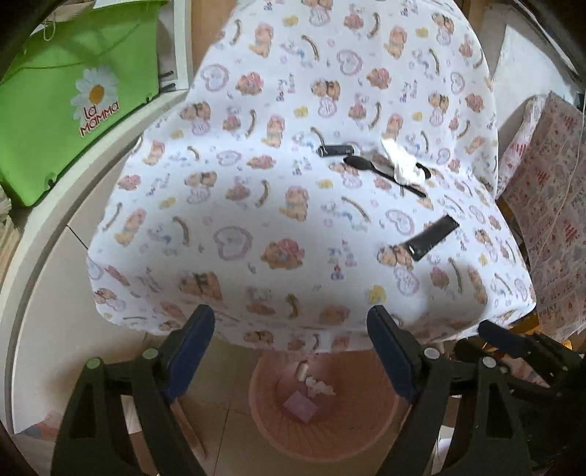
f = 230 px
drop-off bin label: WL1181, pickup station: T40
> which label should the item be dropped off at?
WL1181
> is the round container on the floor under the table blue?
No, the round container on the floor is pink.
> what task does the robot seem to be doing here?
clearing small items off a table
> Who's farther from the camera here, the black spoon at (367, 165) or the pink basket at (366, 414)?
pink basket
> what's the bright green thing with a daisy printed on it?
a bag or fabric bin
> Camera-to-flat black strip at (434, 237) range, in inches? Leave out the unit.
8.0
